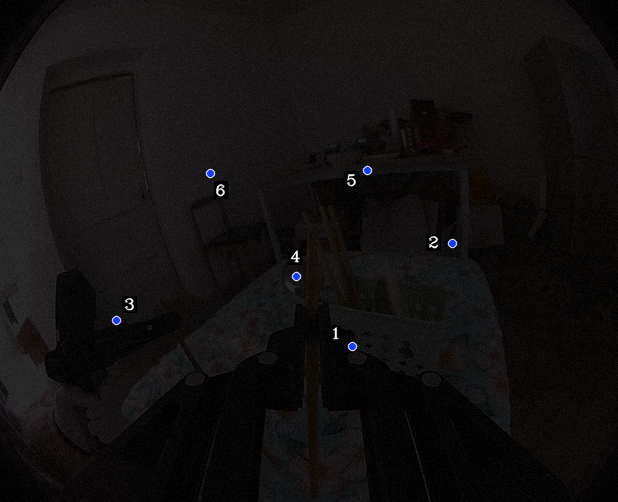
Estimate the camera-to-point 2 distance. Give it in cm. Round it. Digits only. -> 102
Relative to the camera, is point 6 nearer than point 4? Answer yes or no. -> no
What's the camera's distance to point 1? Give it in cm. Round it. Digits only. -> 9
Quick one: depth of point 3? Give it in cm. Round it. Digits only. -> 120
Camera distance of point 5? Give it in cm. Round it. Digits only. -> 97
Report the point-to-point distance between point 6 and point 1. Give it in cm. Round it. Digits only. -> 182
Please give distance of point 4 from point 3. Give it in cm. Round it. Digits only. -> 167
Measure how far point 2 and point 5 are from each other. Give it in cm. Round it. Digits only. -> 54
